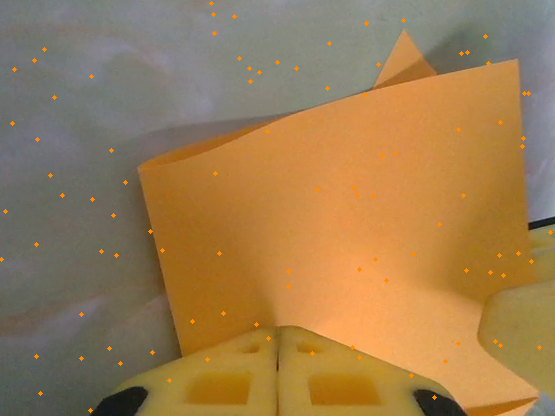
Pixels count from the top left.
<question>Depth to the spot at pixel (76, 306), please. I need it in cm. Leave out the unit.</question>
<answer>6.5</answer>
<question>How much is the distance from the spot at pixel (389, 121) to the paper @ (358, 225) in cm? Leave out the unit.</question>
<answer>2.4</answer>
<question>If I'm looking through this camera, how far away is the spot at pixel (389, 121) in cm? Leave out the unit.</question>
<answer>9.1</answer>
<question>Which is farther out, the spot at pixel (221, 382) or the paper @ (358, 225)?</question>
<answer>paper @ (358, 225)</answer>
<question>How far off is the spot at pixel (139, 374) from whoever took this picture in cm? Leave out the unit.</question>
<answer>7.5</answer>
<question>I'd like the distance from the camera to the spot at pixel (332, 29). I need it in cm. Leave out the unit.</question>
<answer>8.1</answer>
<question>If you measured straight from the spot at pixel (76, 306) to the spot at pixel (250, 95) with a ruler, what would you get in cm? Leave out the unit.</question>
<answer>4.6</answer>
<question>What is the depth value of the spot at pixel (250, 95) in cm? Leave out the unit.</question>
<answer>7.3</answer>
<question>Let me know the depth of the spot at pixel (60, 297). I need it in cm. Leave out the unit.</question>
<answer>6.3</answer>
